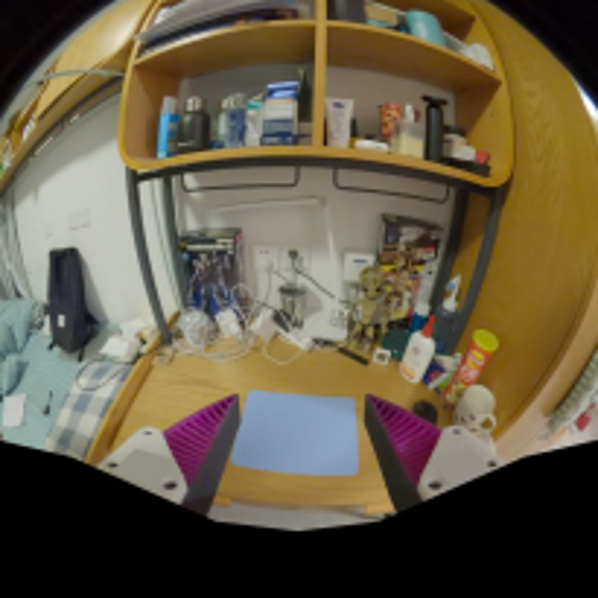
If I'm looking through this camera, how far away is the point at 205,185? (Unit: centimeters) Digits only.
68.0

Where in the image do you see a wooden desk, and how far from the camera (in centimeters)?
161,392, 58.4cm

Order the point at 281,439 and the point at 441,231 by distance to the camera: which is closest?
point at 281,439

